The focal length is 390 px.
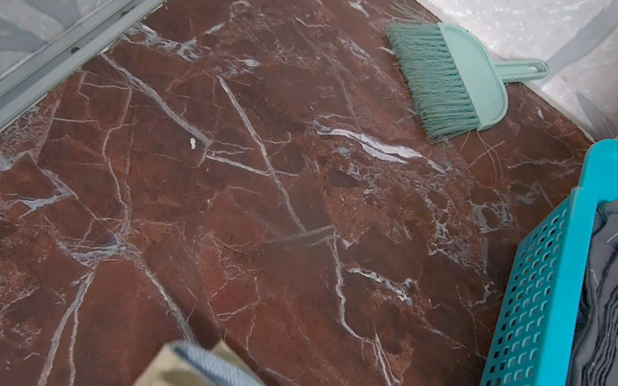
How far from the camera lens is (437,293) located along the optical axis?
309 mm

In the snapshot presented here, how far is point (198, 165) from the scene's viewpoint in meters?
0.291

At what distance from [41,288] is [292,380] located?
163mm

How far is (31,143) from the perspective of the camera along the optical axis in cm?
26.3

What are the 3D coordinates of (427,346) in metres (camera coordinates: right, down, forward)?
(0.088, 0.107, 0.291)

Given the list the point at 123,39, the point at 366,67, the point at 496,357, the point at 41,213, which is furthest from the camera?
the point at 366,67

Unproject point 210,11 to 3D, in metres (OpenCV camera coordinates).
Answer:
(-0.088, -0.151, 0.347)

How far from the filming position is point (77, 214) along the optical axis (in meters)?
0.256

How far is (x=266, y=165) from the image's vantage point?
307mm

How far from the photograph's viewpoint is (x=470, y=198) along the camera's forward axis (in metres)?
0.354

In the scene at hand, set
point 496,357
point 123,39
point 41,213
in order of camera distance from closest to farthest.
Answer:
point 41,213 → point 496,357 → point 123,39

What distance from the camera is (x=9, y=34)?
0.307 meters

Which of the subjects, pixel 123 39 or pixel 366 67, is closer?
pixel 123 39

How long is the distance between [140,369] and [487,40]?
470mm

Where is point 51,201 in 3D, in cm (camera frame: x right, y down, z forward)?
(-16.6, 0.5, 25.4)

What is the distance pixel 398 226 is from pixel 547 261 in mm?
107

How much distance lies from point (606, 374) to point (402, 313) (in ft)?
0.430

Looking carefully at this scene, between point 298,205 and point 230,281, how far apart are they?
2.93 inches

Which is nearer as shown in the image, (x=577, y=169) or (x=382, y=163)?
(x=382, y=163)

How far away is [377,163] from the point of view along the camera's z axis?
1.109 ft

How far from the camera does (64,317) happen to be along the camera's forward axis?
0.234 metres

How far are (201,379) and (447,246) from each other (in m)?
0.212

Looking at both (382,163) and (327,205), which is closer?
(327,205)
